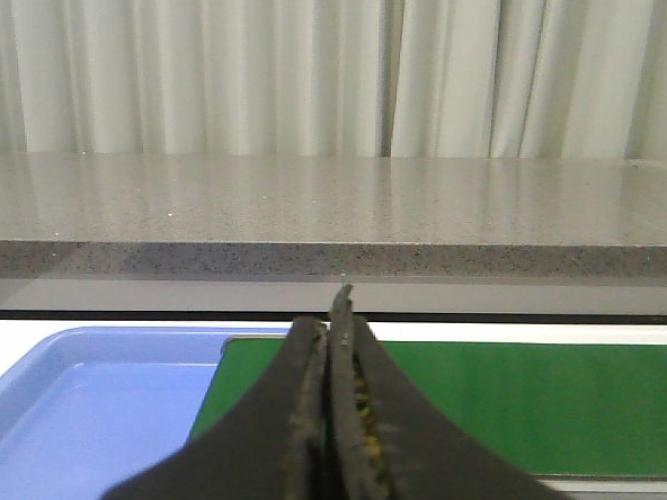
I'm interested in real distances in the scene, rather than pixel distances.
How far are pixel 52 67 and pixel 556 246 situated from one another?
1.051m

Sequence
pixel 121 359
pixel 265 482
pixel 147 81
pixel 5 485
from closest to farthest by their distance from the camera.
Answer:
pixel 265 482
pixel 5 485
pixel 121 359
pixel 147 81

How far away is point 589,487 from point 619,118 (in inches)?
43.09

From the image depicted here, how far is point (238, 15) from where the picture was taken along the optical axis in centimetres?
112.1

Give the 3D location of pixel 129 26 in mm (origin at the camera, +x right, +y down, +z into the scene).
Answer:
(-419, -458, 1120)

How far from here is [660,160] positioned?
1190 millimetres

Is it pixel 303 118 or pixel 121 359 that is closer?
pixel 121 359

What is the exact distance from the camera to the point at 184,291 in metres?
0.637

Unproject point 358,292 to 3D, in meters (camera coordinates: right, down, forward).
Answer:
(0.029, 0.049, 0.638)

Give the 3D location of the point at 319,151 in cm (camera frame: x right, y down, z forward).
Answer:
(-3.2, -22.2, 123.1)

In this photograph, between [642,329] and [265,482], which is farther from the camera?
[642,329]

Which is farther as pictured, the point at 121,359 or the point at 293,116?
the point at 293,116

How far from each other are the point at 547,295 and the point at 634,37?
0.804 metres

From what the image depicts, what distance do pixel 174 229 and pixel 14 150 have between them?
0.789 m

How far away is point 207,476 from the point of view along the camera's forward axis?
0.063 m

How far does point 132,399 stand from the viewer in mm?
485

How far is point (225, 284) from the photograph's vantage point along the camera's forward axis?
634mm

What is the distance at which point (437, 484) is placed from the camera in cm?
6.2

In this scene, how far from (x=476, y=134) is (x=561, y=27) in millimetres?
271

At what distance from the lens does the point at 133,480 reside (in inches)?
2.45

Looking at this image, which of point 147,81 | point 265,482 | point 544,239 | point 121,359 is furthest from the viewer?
point 147,81

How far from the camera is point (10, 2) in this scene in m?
1.083

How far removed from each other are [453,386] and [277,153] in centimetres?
93.4
